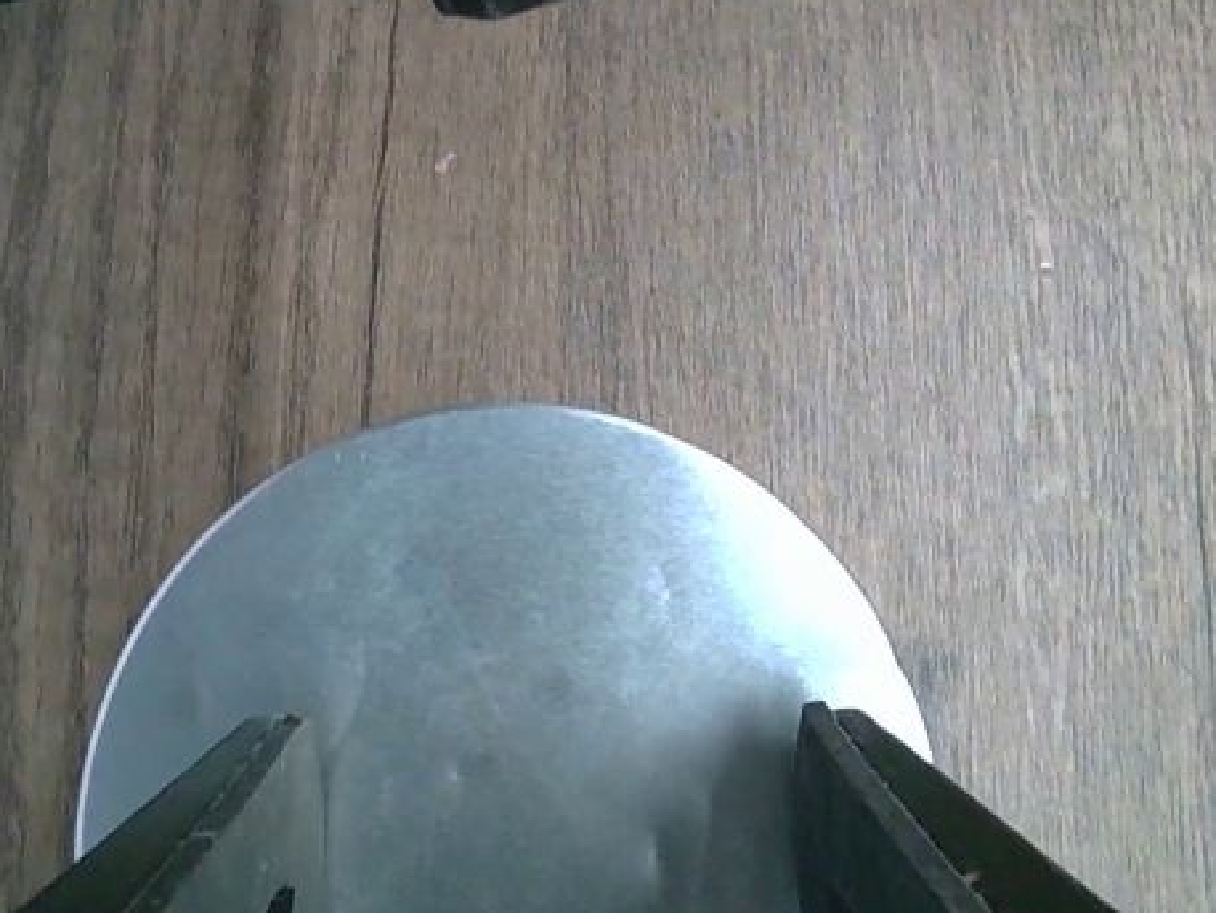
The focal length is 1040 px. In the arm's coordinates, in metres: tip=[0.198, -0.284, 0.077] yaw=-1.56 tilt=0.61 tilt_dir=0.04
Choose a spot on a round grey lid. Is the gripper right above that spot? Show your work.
Round grey lid: pixel (550, 630)
Going straight down, the gripper lands at: (559, 775)
Gap right in the picture: about -0.001 m
Gap up in the picture: about 0.013 m
Picture right, in the arm's axes = (cos(yaw), sin(yaw)) = (cos(-1.56), sin(-1.56)) = (0.011, -1.000)
Picture up, in the arm's axes = (-sin(yaw), cos(yaw)) = (1.000, 0.011)
Move = gap right * picture right + gap up * picture up = -0.001 * (0.011, -1.000) + 0.013 * (1.000, 0.011) = (0.013, 0.001) m
New position = tip + move = (0.198, -0.284) + (0.013, 0.001) = (0.211, -0.283) m
Distance to move = sqrt(0.013^2 + 0.001^2) = 0.013 m
Lined up (within 0.02 m)? 0.013 < 0.02, so yes
